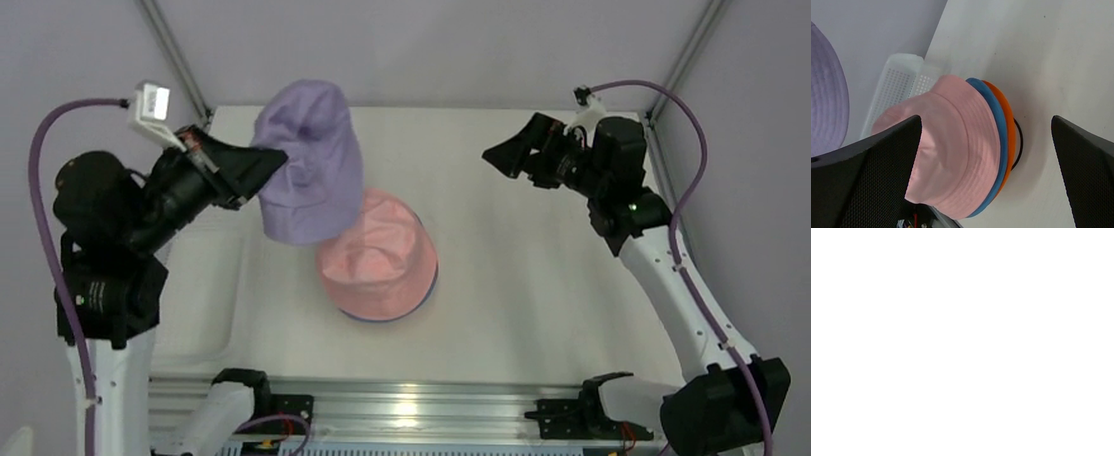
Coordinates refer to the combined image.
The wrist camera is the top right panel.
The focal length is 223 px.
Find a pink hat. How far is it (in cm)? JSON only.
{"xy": [949, 143], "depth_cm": 31.5}
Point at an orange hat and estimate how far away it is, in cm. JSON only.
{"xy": [1009, 126], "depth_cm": 37.2}
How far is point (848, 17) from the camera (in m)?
0.689
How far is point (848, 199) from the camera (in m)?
0.072
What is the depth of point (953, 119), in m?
0.330
